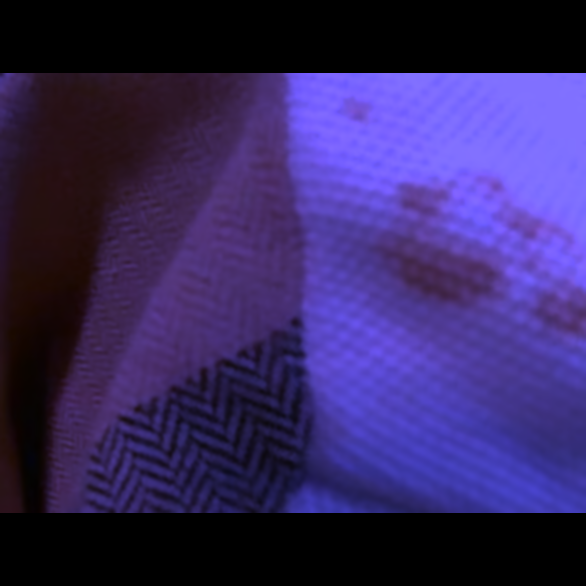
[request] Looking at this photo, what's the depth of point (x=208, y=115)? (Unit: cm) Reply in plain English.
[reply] About 6.2 centimeters.
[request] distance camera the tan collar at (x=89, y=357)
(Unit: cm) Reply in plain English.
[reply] It's about 6.7 centimeters away.
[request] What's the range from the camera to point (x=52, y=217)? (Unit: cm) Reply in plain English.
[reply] Point (x=52, y=217) sits about 6.7 centimeters away.
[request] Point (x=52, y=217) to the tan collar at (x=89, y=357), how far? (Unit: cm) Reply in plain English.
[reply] ~1.3 centimeters
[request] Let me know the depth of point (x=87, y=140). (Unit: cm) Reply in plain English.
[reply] I'd say 6.5 centimeters.
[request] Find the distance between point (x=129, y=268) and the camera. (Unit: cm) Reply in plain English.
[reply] The camera is 6.5 centimeters from point (x=129, y=268).
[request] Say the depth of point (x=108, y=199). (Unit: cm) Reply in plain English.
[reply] Looks like 6.6 centimeters.
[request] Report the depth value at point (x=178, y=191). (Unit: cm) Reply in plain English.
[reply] 6.3 centimeters.
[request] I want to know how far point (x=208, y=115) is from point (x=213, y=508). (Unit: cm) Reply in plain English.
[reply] Roughly 3.1 centimeters.
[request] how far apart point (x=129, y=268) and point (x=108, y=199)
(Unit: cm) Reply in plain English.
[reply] roughly 0.6 centimeters
